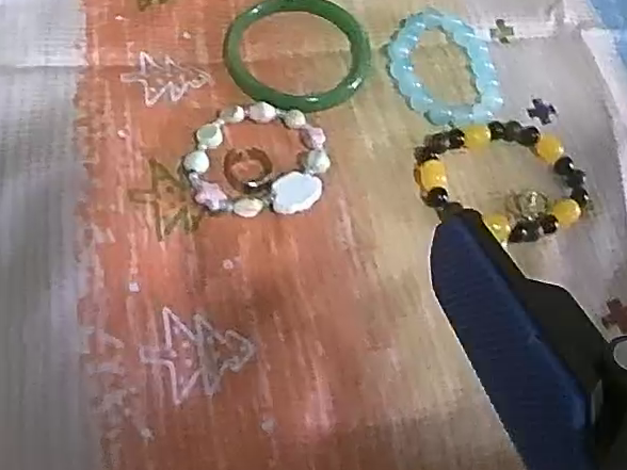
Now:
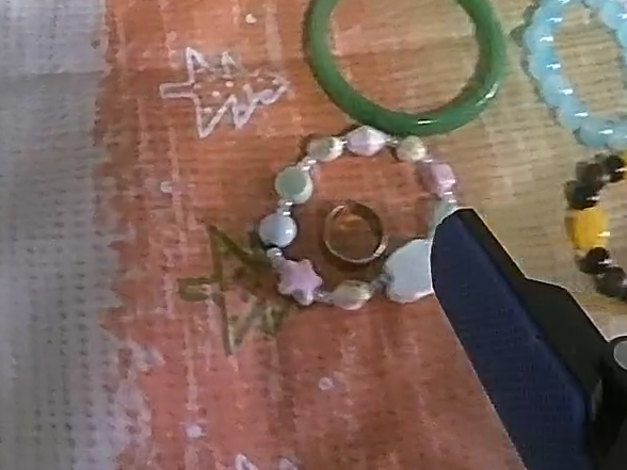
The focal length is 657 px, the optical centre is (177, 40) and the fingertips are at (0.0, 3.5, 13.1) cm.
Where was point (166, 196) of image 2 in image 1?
[121, 138]
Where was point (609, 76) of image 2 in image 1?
[458, 77]
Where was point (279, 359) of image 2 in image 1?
[195, 246]
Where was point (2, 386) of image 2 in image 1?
[1, 250]
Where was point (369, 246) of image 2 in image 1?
[260, 176]
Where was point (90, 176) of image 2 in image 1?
[70, 125]
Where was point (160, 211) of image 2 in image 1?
[117, 147]
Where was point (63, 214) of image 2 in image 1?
[51, 147]
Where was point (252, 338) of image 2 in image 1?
[176, 231]
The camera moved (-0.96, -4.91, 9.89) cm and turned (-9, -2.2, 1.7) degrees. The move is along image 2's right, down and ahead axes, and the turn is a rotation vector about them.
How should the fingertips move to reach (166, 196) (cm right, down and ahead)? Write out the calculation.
In image 1: (121, 138)
Lens distortion: small
Corrected for the turn = (121, 138) rotated by (9, 2.2, -1.7) degrees = (148, 35)
Disparity in y = 35 - 196 = -161 px
Pixels from centre = 35 - 40 = -5 px
Depth = (focal length · move down - pixels from centre · move ahead) / disparity = (657 · (-4.91) - (-5) · 9.89) / (-161) = (-3225.87 - (-49.45)) / (-161) = -3176.42 / (-161) = 19.7 cm
Right of the camera = (x - centre x) · depth / focal length = (166 - 177) · 19.7 / 657 = -0.3 cm
Down from the camera = (y - centre y) · depth / focal length = (196 - 40) · 19.7 / 657 = 4.7 cm
Offset = (right, down, depth) - fingertips = (-0.3, 4.7, 19.7) - (0.0, 3.5, 13.1) = (-0.3, 1.2, 6.6) cm
Between the fingers? no
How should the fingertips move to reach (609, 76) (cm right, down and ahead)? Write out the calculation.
In image 1: (458, 77)
Lens distortion: too large to triangulate
Depth ≈ 21.1 cm
Right of the camera ≈ 16.4 cm
Down from the camera ≈ 1.4 cm
Offset = (right, down, depth) - fingertips = (16.4, 1.4, 21.1) - (0.0, 3.5, 13.1) = (16.4, -2.1, 8.0) cm
Between the fingers? no
